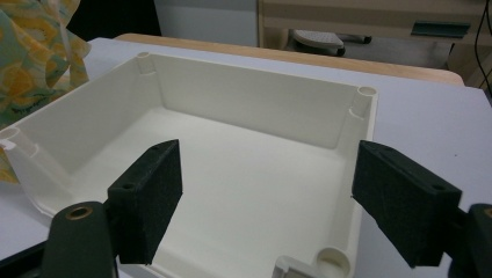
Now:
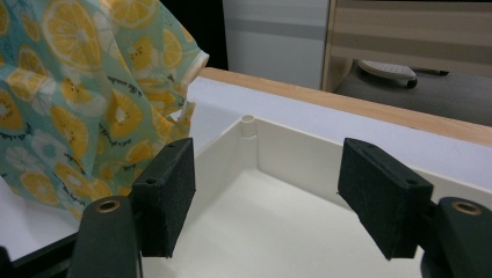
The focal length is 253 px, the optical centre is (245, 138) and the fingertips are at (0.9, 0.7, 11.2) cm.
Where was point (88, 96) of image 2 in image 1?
out of view
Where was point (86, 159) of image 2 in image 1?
out of view
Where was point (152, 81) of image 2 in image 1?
[15, 1]
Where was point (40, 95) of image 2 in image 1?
out of view
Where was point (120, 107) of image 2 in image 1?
out of view
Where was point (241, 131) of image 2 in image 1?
[139, 68]
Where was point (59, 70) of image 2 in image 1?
out of view
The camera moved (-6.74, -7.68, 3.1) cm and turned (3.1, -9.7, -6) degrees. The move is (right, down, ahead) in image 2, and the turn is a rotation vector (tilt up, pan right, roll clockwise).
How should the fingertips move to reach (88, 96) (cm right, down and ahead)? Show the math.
Same point in image 1: out of view, so can't triangulate
Estimated depth ~ 20.0 cm
Right of the camera = (x - centre x) * depth / focal length = (88 - 245) * 20.0 / 253 = -12.4 cm
Down from the camera = (y - centre y) * depth / focal length = (96 - 138) * 20.0 / 253 = -3.3 cm
From the fingertips = (right, down, depth) - fingertips = (-12.4, -3.3, 20.0) - (0.9, 0.7, 11.2) = (-13.3, -4.0, 8.8) cm
Between the fingers? no
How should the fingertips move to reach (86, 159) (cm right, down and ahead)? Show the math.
Same point in image 1: out of view, so can't triangulate
Estimated depth ~ 20.7 cm
Right of the camera = (x - centre x) * depth / focal length = (86 - 245) * 20.7 / 253 = -13.0 cm
Down from the camera = (y - centre y) * depth / focal length = (159 - 138) * 20.7 / 253 = 1.7 cm
From the fingertips = (right, down, depth) - fingertips = (-13.0, 1.7, 20.7) - (0.9, 0.7, 11.2) = (-13.9, 1.0, 9.5) cm
Between the fingers? no
